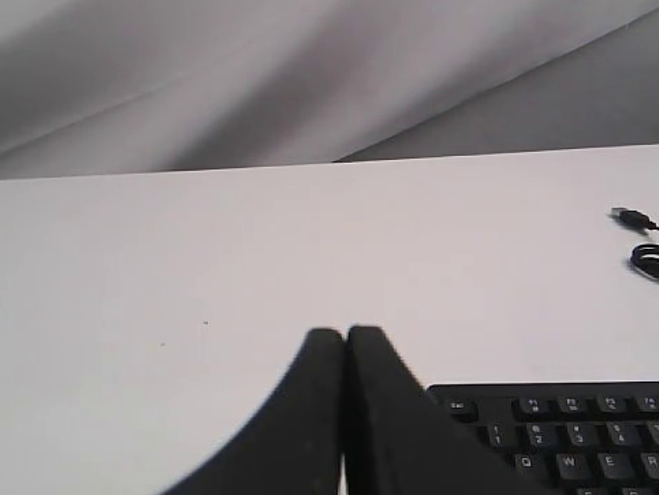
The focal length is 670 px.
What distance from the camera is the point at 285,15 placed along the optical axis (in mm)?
710

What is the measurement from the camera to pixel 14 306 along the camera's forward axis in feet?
1.57

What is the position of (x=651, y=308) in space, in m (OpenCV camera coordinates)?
(0.210, 0.040, 0.442)

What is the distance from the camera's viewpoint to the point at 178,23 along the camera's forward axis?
2.305 ft

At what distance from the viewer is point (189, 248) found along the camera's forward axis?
1.726 ft

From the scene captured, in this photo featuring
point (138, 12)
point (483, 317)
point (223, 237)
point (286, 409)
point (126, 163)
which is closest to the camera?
point (286, 409)

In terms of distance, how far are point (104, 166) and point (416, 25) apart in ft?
1.30

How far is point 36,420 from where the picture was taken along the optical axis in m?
0.39

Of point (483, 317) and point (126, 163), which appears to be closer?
point (483, 317)

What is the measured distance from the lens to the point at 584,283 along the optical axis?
0.47 metres

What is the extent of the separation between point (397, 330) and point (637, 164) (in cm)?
30.8

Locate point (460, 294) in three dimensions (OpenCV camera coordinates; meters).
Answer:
(0.090, 0.032, 0.463)

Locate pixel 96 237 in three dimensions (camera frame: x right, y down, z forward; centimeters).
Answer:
(-18.7, -0.8, 54.4)

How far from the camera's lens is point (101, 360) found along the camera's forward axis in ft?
1.41

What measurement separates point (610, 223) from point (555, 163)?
97 millimetres

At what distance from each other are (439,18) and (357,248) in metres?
0.35

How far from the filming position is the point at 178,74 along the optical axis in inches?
29.34

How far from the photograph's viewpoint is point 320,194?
22.74 inches

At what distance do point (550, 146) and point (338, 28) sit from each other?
1.050 feet

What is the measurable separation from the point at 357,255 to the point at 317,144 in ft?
1.17

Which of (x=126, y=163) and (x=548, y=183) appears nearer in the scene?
(x=548, y=183)

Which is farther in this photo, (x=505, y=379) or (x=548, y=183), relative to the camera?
(x=548, y=183)

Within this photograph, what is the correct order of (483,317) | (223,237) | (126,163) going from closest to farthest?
1. (483,317)
2. (223,237)
3. (126,163)
